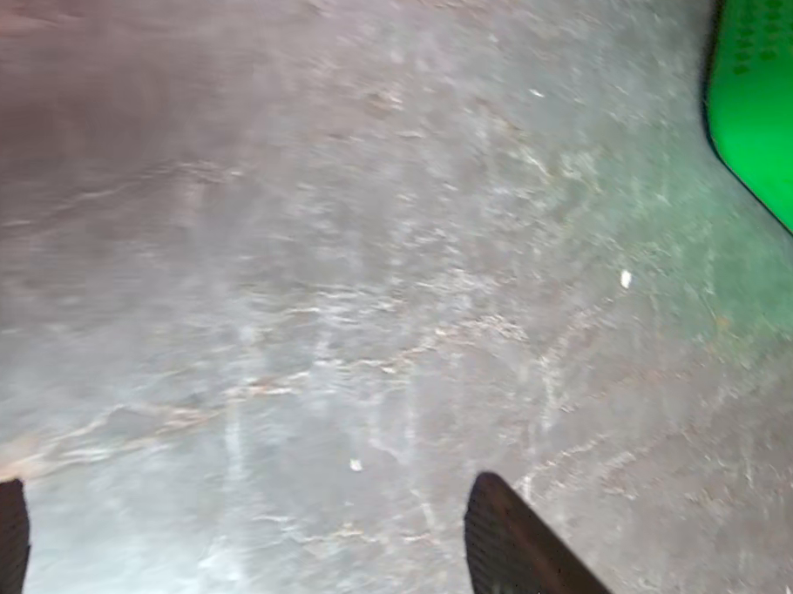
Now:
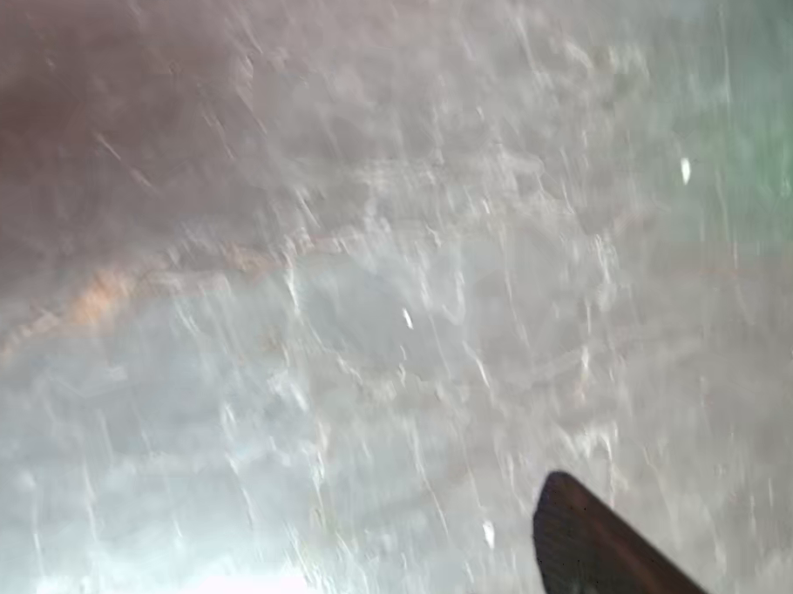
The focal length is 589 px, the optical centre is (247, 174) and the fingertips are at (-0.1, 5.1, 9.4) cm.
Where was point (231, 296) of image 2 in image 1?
[162, 462]
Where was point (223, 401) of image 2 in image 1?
[145, 589]
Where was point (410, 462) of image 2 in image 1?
out of view
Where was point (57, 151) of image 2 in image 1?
out of view
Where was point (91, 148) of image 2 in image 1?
out of view
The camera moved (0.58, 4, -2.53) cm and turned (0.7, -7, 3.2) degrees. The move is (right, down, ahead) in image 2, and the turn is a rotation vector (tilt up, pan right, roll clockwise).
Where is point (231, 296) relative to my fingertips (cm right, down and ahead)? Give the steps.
In image 1: (162, 462)
Lens distortion: small
With the camera's turn undone = (162, 462) rotated by (-0.7, 7, -3.2) degrees = (251, 471)
Parallax in y = 471 - 296 = 175 px
Pixels from centre = 471 - 174 = 297 px
Depth = (focal length * move down - pixels from centre * move ahead) / parallax = (589 * 4 - 297 * (-2.53)) / 175 = (2356 - (-751.41)) / 175 = 3107.41 / 175 = 17.8 cm
Right of the camera: about -0.5 cm
Down from the camera: about 3.4 cm
Offset = (right, down, depth) - fingertips = (-0.5, 3.4, 17.8) - (-0.1, 5.1, 9.4) = (-0.4, -1.7, 8.4) cm
Between the fingers? no
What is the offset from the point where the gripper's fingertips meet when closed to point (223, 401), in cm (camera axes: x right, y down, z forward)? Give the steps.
In image 1: (145, 589)
Lens distortion: small
With the camera's turn undone = (145, 589) rotated by (-0.7, 7, -3.2) degrees = (241, 598)
Parallax in y = 598 - 401 = 197 px
Pixels from centre = 598 - 174 = 424 px
Depth = (focal length * move down - pixels from centre * move ahead) / parallax = (589 * 4 - 424 * (-2.53)) / 197 = (2356 - (-1072.72)) / 197 = 3428.72 / 197 = 17.4 cm
Right of the camera: about -0.7 cm
Down from the camera: about 6.3 cm
Offset = (right, down, depth) - fingertips = (-0.7, 6.3, 17.4) - (-0.1, 5.1, 9.4) = (-0.6, 1.2, 8.0) cm
Between the fingers? no
